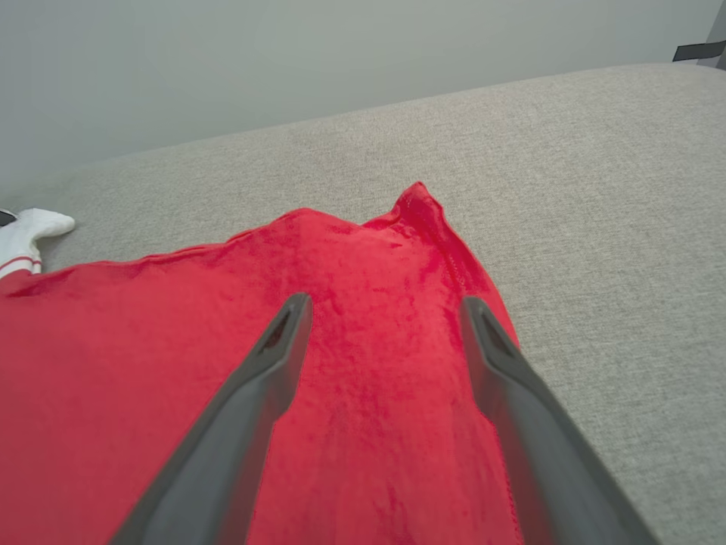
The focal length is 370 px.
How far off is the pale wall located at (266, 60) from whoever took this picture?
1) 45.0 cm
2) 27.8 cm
1) 45.0 cm
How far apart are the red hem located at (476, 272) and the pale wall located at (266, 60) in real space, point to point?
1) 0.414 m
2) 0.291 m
1) 0.414 m
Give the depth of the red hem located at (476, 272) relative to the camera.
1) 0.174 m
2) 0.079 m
1) 0.174 m
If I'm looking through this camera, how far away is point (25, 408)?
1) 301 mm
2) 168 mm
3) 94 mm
2) 168 mm
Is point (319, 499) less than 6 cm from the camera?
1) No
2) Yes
1) No
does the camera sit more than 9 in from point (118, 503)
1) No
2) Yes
1) No
